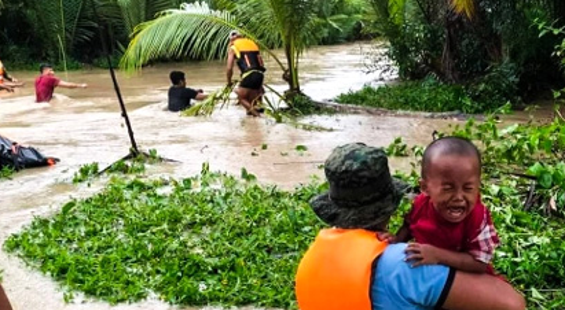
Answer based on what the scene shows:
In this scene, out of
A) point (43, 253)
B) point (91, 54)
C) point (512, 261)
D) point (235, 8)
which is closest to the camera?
point (512, 261)

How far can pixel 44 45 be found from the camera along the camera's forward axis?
23.7 m

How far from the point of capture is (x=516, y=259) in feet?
15.3

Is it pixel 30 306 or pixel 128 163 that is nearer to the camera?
pixel 30 306

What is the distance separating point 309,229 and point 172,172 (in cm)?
302

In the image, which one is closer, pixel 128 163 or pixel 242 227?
pixel 242 227

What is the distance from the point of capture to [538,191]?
5.73m

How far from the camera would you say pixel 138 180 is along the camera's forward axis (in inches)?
304

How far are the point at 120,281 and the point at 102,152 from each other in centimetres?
509

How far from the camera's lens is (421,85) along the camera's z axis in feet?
45.6

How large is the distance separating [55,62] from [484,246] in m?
22.8

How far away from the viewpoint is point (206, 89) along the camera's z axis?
17352 mm

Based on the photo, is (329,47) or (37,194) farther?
(329,47)

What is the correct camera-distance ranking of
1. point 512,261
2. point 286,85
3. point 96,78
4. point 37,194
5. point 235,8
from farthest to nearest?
point 96,78 → point 286,85 → point 235,8 → point 37,194 → point 512,261

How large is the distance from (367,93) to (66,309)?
964cm

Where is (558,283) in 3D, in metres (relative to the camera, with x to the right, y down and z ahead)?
(1.80, 0.83, 4.60)

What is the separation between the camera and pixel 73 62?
23.6m

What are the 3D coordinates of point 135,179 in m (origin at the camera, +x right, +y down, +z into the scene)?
(-1.51, 0.26, 7.87)

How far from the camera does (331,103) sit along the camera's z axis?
13.0 meters

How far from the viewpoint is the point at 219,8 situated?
14.3 m

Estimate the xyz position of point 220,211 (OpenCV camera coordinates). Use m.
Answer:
(-0.53, 0.50, 6.47)

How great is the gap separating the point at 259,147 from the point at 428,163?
7.76 metres

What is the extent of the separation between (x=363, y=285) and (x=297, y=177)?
610 cm
